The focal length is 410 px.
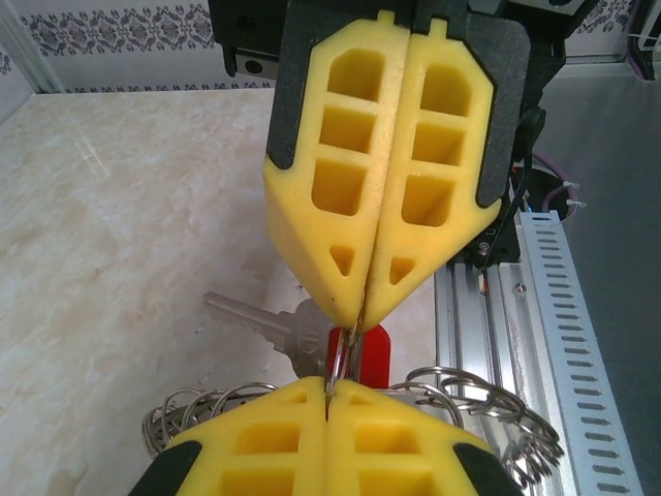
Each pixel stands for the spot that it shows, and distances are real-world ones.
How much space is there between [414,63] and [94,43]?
2.781ft

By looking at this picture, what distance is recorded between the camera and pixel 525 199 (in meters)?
0.448

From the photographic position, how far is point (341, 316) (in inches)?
3.39

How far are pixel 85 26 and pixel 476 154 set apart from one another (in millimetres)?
854

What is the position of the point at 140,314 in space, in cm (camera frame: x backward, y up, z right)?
(-40.0, -6.2, -18.1)

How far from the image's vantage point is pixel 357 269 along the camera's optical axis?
0.276 ft

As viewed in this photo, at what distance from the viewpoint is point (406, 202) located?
91 mm

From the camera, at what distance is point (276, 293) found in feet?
1.310

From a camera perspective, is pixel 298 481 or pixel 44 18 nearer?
pixel 298 481

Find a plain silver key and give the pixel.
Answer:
(253, 315)

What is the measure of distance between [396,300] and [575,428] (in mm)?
294

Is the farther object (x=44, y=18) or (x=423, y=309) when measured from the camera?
(x=44, y=18)

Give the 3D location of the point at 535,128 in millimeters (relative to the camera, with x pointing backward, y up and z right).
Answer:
(-354, 108, 186)

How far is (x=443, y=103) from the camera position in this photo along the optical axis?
91mm

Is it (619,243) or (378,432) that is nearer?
(378,432)

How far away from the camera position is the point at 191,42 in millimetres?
699

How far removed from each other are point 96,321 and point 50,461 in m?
0.127

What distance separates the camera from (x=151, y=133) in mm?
612
